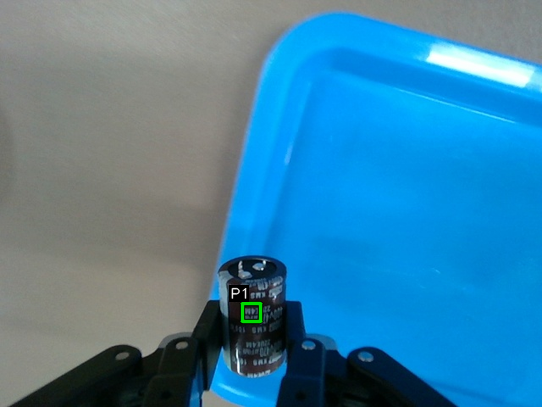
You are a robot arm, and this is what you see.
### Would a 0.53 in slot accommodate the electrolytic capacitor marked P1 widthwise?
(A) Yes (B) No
(B)

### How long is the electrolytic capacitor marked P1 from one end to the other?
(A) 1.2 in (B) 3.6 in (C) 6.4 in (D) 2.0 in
(D)

